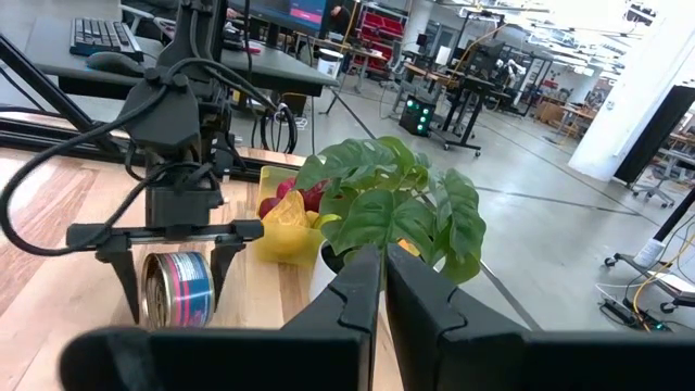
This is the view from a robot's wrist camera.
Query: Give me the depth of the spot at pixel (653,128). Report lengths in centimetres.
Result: Looks like 508.7cm.
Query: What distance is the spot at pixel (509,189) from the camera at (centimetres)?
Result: 408.7cm or so.
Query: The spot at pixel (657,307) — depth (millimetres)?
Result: Roughly 2500mm from the viewpoint.
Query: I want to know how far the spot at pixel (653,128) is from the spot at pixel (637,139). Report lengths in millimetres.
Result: I get 221mm.
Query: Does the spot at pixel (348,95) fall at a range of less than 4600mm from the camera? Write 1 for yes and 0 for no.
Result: 0
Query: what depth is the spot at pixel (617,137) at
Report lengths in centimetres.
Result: The depth is 505.4cm.
